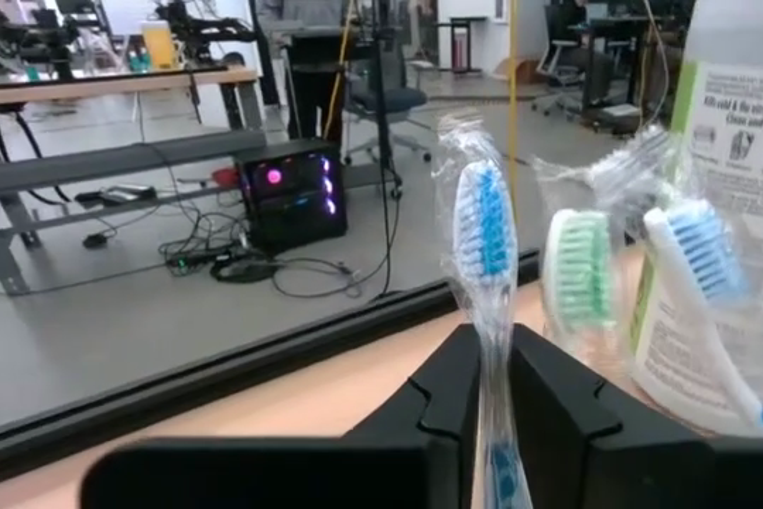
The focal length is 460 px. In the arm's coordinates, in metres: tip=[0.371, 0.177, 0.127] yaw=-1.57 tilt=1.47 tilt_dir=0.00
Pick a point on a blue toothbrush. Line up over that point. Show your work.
Blue toothbrush: pixel (485, 226)
Where the gripper would land: (489, 338)
Offset right in the image ~ -0.002 m
Offset up in the image ~ 0.007 m
Image right, in the arm's axes = (cos(yaw), sin(yaw)) = (cos(-1.57), sin(-1.57)) = (0.001, -1.000)
Image up, in the arm's axes = (-sin(yaw), cos(yaw)) = (1.000, 0.001)
Move = offset right * image right + offset up * image up = -0.002 * (0.001, -1.000) + 0.007 * (1.000, 0.001) = (0.007, 0.002) m
New position = tip + move = (0.371, 0.177) + (0.007, 0.002) = (0.378, 0.179) m
Length of the move = sqrt(0.007**2 + 0.002**2) = 0.007 m
Lined up before the move (within 0.02 m)? 0.007 < 0.02, so yes
